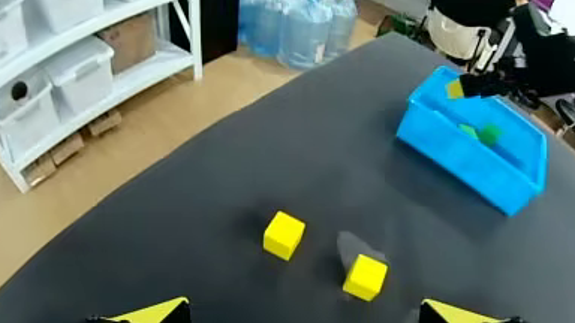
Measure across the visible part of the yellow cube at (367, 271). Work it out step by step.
Physical span ~ 4.1 cm
Edge pixels: (357, 297), (373, 258)
Span in the image = sqrt((373 - 357)**2 + (297 - 258)**2) = 42 px
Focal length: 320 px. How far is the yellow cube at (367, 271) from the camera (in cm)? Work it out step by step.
Depth = focal length * physical span / span in the image = 320 * 4.1 / 42 = 31.2 cm
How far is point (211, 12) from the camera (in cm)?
149.0
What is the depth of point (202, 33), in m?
1.54
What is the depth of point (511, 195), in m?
0.37
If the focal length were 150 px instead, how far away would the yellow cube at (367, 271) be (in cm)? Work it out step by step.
Depth = focal length * physical span / span in the image = 150 * 4.1 / 42 = 14.6 cm
